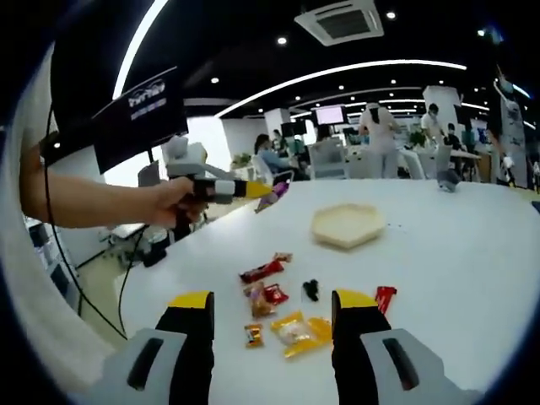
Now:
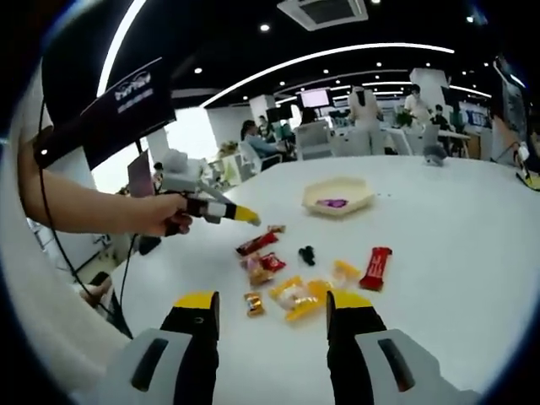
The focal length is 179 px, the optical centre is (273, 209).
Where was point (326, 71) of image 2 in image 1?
[341, 87]
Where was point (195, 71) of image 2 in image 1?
[211, 80]
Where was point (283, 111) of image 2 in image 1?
[297, 126]
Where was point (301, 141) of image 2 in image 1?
[314, 158]
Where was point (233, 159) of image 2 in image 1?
[245, 171]
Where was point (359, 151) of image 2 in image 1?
[371, 172]
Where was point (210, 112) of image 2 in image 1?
[225, 123]
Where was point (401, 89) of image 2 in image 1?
[414, 107]
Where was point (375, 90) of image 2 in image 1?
[389, 108]
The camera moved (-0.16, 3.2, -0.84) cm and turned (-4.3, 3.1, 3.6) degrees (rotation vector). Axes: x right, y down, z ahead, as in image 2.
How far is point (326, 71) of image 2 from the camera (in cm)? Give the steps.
Same point in image 1: (341, 87)
Lens distortion: too large to triangulate
Depth by eye ≈ 391.5 cm
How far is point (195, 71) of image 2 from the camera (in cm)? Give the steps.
Same point in image 1: (211, 80)
Lens distortion: too large to triangulate
Depth by eye ≈ 254.8 cm
